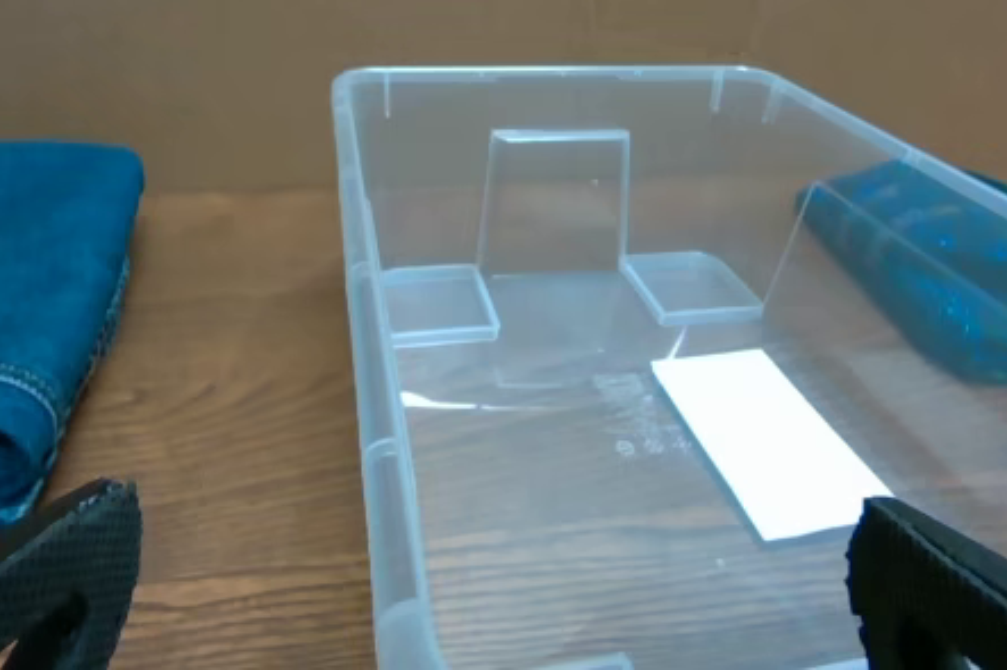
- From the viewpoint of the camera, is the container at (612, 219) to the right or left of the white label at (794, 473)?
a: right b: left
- b
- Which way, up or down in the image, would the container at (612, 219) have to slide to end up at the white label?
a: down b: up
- a
